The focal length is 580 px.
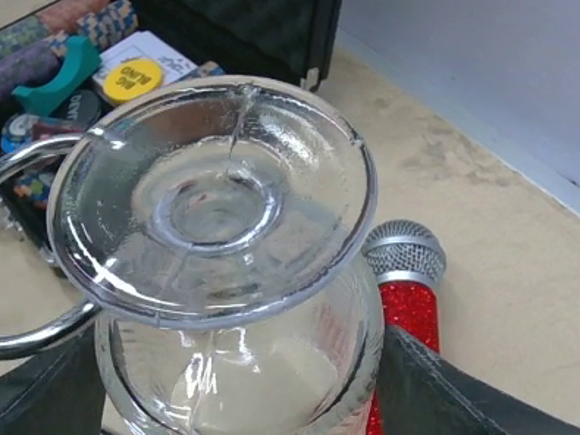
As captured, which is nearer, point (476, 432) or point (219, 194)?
point (476, 432)

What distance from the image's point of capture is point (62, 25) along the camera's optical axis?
0.53 metres

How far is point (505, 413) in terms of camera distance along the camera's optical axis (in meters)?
0.09

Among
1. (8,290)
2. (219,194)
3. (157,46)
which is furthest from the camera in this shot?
(157,46)

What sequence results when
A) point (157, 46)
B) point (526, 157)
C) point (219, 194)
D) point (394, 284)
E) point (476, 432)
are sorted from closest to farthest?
point (476, 432), point (219, 194), point (394, 284), point (526, 157), point (157, 46)

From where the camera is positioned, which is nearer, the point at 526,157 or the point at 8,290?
the point at 8,290

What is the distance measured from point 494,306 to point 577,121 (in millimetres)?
150

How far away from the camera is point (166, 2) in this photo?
0.53 m

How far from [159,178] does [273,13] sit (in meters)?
0.37

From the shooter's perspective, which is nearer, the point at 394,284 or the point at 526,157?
the point at 394,284

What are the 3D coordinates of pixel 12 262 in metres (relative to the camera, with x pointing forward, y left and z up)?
(0.403, 0.201, -0.032)

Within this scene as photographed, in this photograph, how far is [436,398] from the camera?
9.3cm

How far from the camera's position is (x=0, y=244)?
415mm

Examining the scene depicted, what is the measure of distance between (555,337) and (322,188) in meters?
0.29

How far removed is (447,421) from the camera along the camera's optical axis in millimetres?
88

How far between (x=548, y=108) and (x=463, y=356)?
0.654 feet

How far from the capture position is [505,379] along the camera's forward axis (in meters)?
0.32

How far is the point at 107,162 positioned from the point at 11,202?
32.6cm

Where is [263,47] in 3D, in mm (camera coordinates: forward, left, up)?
(462, 22, 132)

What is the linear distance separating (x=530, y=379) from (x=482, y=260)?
8.3 centimetres

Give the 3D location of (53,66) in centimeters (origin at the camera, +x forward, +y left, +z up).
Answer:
(49.7, 20.5, 13.0)

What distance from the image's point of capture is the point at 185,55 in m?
0.50

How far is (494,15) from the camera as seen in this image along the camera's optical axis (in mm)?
433
